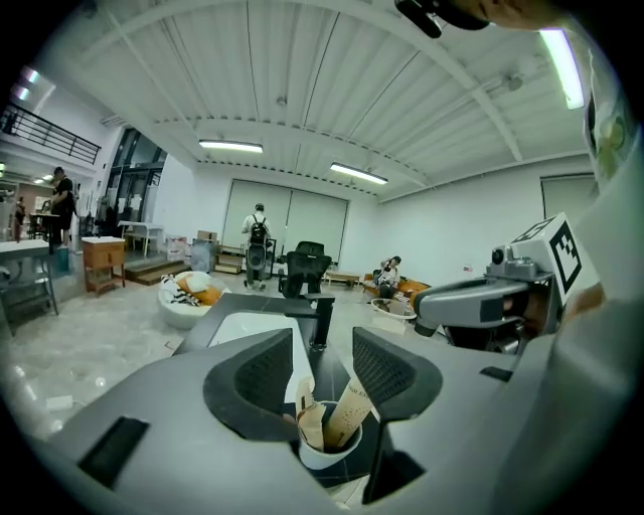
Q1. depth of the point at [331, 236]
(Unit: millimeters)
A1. Maybe 4754 mm.

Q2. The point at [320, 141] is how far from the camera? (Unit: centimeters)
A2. Close to 224.0 cm.

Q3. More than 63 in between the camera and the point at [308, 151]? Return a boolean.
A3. True

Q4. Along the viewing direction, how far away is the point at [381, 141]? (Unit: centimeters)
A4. Estimated at 214.1 cm.

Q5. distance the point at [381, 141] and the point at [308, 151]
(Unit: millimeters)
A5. roughly 1538 mm

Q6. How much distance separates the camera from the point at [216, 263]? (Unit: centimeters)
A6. 382.1 cm or so.

